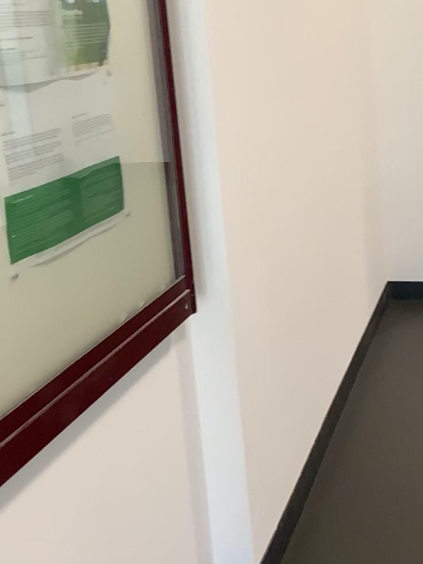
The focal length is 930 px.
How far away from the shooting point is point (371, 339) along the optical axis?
398cm

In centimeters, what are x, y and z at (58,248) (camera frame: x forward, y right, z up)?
(163, -26, 6)

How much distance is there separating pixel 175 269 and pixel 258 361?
0.46m

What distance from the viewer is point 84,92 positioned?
170 centimetres

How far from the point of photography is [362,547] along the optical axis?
2571mm

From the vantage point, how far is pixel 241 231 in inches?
91.2

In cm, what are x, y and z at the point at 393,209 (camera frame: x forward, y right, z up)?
(435, 86, 34)

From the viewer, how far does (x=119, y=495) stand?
6.33ft

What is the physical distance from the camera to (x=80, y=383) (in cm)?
166

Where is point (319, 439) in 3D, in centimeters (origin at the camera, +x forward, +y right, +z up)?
(311, 36, -52)

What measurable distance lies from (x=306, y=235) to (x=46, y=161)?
1512 millimetres

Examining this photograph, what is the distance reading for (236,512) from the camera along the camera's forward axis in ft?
7.69

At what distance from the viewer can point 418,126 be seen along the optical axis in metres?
4.30

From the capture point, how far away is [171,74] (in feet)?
6.67
